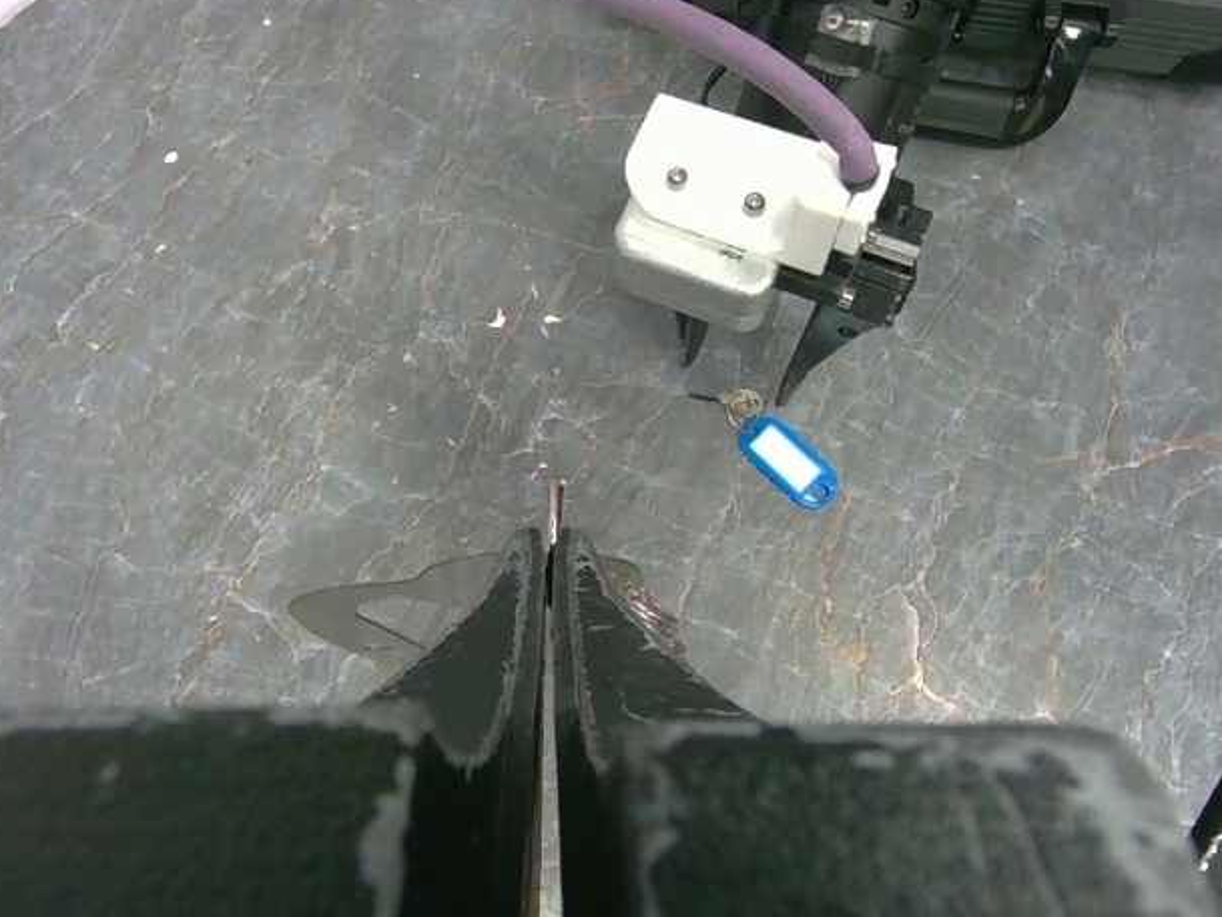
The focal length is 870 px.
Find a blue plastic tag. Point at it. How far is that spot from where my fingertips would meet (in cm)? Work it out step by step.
Where the fingertips would meet: pixel (549, 547), depth ≈ 14.9 cm
Blue plastic tag: pixel (805, 476), depth ≈ 37.5 cm
Ahead = object depth - fingertip depth = 37.5 - 14.9 = 22.6 cm
Right of the fingertips ≈ 10.8 cm
Down from the fingertips ≈ -0.2 cm
Straight-line distance = √(ahead² + right² + down²) = √(22.6² + 10.8² + (-0.2)²) = 25.0 cm
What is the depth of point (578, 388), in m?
0.398
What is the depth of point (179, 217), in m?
0.441
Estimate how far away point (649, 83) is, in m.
0.453
